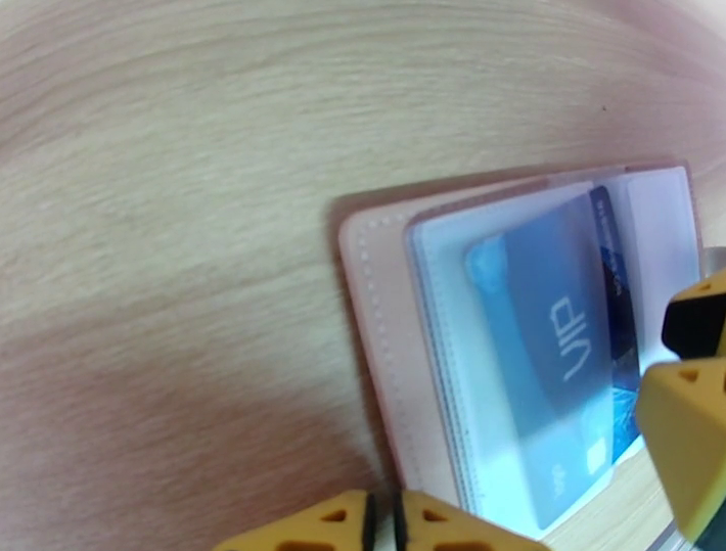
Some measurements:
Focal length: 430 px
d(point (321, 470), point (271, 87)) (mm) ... 81
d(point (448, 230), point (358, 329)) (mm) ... 27
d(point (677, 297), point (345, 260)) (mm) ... 96
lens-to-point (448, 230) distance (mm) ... 87
